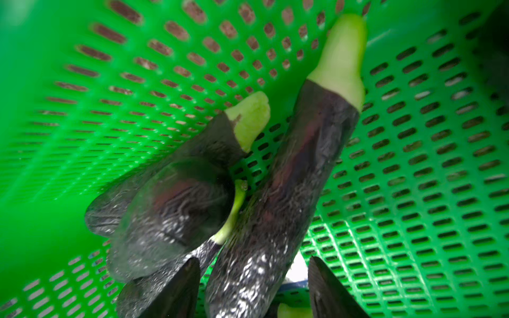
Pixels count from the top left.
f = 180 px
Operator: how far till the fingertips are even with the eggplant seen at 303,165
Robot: about 1.0 centimeters
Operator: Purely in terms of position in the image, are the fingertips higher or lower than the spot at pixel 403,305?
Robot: higher
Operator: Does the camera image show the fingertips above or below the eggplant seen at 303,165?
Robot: below
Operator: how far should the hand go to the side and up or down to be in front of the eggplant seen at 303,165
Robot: 2.2 centimeters right and 5.1 centimeters up
